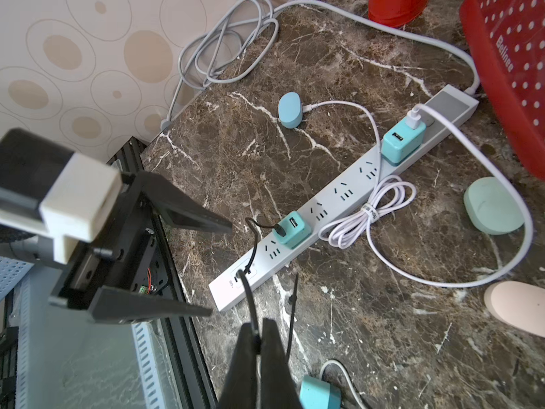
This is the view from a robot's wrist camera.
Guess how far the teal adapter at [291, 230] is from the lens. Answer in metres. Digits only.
0.281
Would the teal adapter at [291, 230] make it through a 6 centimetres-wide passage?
Yes
